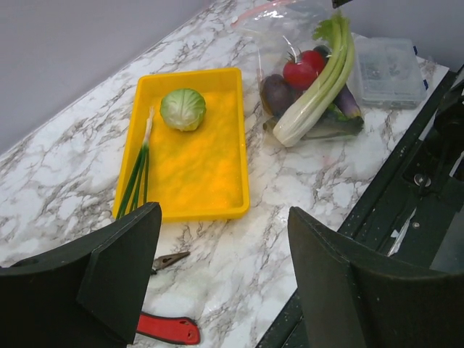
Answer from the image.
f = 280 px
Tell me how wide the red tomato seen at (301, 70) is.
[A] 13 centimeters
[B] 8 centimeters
B
